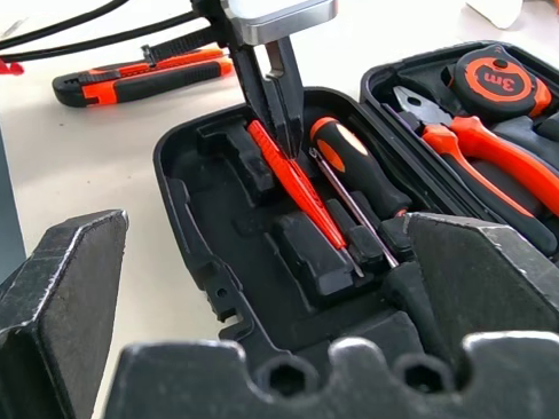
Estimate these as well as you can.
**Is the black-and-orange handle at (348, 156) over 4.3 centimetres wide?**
No

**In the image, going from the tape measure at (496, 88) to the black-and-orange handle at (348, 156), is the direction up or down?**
down

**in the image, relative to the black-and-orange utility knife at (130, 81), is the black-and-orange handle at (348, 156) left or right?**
right

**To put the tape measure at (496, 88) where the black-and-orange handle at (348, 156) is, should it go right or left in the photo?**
left

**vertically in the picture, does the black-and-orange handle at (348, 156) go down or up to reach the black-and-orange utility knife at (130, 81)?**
up

